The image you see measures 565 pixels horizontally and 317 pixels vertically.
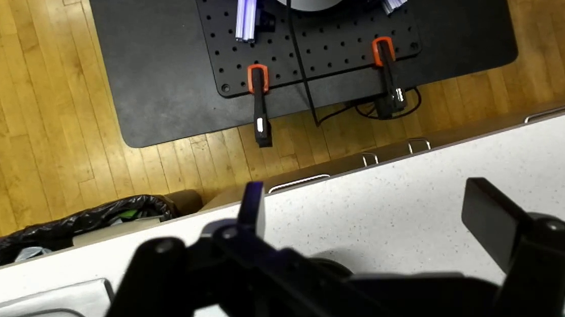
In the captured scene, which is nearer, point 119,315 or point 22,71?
point 119,315

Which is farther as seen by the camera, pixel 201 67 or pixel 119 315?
pixel 201 67

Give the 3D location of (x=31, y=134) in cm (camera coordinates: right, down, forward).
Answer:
(-80.3, -7.8, 121.7)

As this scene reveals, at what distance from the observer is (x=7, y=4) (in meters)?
1.200

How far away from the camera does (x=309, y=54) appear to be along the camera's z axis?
515 millimetres

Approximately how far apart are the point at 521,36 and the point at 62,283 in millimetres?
1464

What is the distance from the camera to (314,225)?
1.546ft

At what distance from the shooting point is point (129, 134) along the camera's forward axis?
510 millimetres

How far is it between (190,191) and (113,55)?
69.8 centimetres

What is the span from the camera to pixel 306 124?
47.62 inches

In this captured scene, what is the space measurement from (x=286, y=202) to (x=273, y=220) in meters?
0.028

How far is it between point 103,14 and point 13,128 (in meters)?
0.951

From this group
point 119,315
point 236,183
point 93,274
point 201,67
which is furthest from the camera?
point 236,183

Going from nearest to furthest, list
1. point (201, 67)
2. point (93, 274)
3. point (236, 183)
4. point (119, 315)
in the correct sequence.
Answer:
point (119, 315) < point (93, 274) < point (201, 67) < point (236, 183)

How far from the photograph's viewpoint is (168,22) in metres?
0.506

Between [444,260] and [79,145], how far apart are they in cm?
114.7

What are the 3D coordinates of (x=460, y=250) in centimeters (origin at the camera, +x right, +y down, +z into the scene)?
(23.2, 12.0, 48.0)

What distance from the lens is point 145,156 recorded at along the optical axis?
3.978ft

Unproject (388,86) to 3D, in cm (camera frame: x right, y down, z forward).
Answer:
(15.1, -10.2, 52.5)

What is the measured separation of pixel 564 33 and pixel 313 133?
94.9cm

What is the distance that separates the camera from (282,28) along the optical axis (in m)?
0.510

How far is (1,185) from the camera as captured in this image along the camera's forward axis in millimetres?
1227
